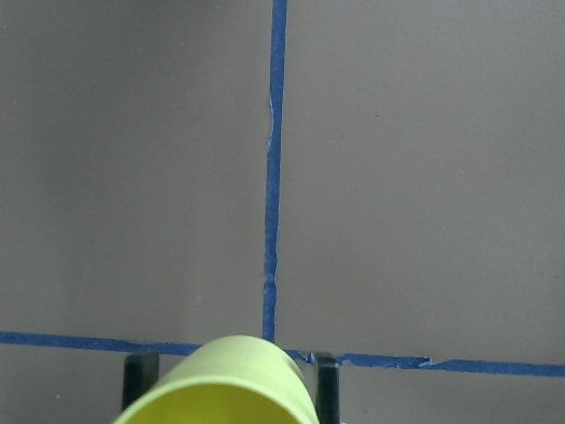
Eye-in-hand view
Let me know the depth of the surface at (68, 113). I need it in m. 0.370
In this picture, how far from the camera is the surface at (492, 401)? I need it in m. 0.389
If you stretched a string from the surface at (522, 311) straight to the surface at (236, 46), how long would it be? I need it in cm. 29.1
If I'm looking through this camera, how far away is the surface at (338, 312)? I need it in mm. 383
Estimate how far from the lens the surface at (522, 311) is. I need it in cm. 37.9
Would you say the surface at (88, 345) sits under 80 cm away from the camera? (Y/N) Y
